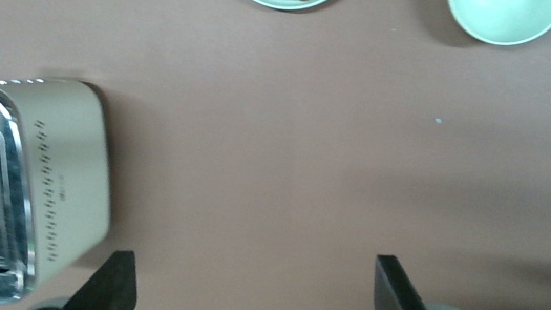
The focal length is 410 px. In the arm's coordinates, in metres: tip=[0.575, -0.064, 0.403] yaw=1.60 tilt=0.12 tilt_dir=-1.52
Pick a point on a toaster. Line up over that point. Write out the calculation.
Toaster: pixel (27, 186)
Spot straight below the gripper: (309, 141)
Gap right in the picture ≈ -0.301 m
Gap up in the picture ≈ -0.026 m
Picture right, in the arm's axes = (cos(yaw), sin(yaw)) = (cos(1.60), sin(1.60)) = (-0.029, 1.000)
Picture up, in the arm's axes = (-sin(yaw), cos(yaw)) = (-1.000, -0.029)
Move = gap right × picture right + gap up × picture up = -0.301 × (-0.029, 1.000) + (-0.026) × (-1.000, -0.029) = (0.035, -0.300) m
Target = tip + move = (0.575, -0.064) + (0.035, -0.300) = (0.610, -0.364) m
Distance to move = √(0.035² + (-0.300)²) = 0.302 m
Lined up to begin with (within 0.02 m)? 0.302 ≥ 0.02, so no
